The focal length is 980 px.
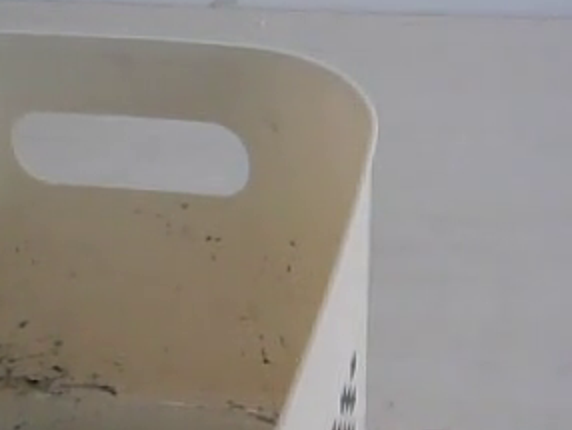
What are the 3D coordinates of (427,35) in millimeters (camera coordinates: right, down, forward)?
(93, -119, 650)

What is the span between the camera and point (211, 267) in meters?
0.344

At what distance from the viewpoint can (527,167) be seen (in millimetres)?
505

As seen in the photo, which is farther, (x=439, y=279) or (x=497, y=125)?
(x=497, y=125)

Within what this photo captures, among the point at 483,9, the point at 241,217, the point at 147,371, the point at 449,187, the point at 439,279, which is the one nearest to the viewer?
the point at 241,217

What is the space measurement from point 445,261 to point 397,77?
189mm

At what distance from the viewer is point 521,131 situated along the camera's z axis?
1.760 ft

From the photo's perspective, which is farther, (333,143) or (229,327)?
(229,327)

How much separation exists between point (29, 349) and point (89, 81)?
0.378 feet

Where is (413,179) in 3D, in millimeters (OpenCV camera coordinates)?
(65, -19, 503)

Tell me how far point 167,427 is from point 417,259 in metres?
0.147

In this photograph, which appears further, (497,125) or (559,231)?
(497,125)

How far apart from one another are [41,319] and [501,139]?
0.270 meters

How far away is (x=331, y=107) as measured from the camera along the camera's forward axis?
283mm

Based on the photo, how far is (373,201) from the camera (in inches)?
19.31

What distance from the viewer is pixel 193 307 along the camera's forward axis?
35.6 cm

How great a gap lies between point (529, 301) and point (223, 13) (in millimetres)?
367

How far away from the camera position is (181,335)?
364 millimetres

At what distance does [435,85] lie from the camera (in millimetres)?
589

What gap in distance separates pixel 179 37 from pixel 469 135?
0.229 m

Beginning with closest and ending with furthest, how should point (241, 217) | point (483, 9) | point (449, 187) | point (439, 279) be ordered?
point (241, 217), point (439, 279), point (449, 187), point (483, 9)

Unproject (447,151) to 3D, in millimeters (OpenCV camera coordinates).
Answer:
(86, -35, 524)

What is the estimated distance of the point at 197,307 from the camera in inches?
13.99
